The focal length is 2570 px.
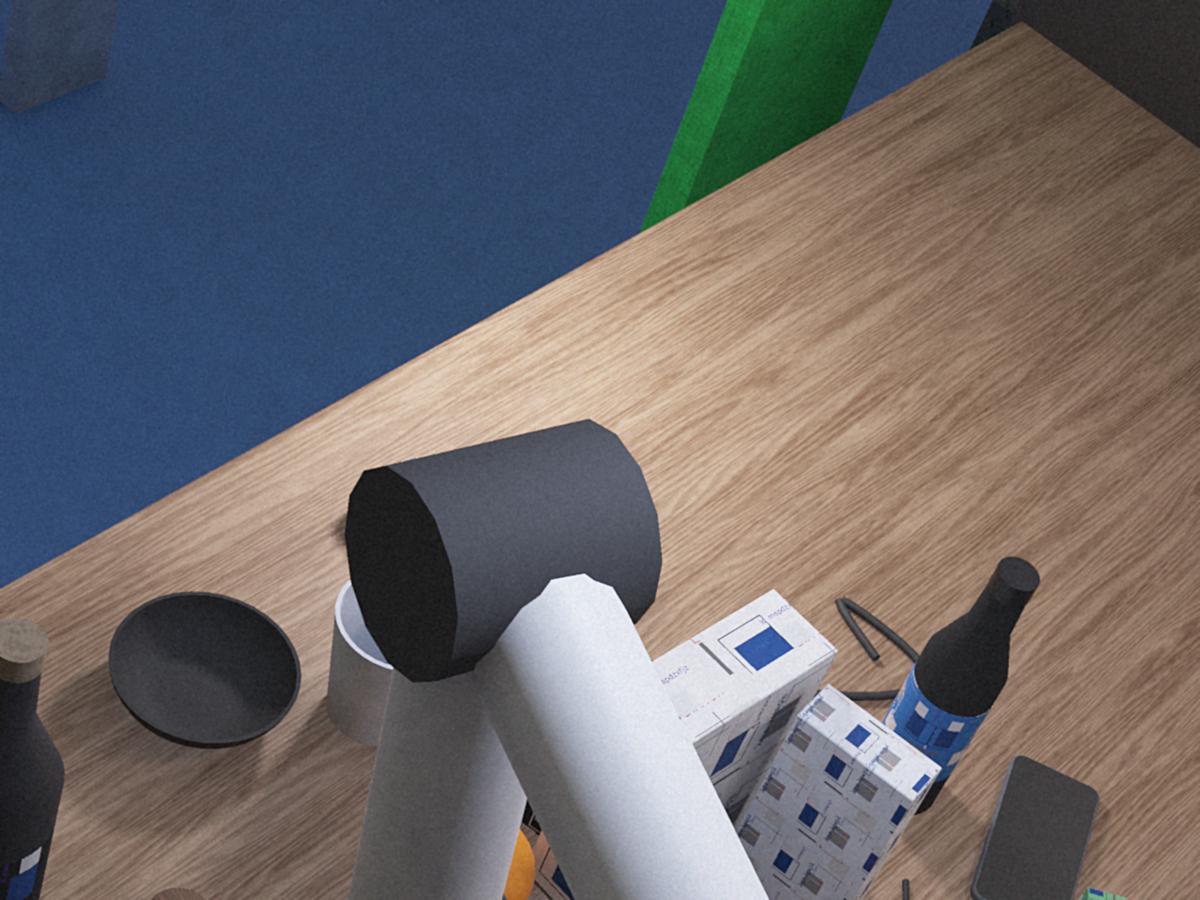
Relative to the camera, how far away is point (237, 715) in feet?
5.651

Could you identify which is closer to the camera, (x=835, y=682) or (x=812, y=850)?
(x=812, y=850)

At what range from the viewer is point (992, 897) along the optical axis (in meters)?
1.787

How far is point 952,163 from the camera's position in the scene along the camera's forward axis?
7.885 ft

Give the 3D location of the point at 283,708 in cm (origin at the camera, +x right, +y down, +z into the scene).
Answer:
(-21.1, 17.2, 171.1)

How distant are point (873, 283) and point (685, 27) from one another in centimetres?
187.9

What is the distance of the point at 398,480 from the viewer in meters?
1.187

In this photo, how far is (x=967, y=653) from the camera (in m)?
1.723

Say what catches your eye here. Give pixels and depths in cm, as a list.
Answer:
- bowl [204, 669]: 174.2 cm
- bottle [962, 673]: 172.8 cm

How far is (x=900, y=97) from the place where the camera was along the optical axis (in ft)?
8.056

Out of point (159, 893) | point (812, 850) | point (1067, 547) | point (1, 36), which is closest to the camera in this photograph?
point (159, 893)

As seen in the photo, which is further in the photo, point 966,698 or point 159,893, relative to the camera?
point 966,698

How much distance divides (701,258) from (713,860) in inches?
43.28

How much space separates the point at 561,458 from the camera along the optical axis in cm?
121.4

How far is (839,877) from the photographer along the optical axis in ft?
5.488

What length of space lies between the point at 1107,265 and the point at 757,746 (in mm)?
862

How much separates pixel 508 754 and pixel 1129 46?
1.552 metres

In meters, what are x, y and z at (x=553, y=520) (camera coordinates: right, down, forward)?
(-0.022, 0.033, 1.192)
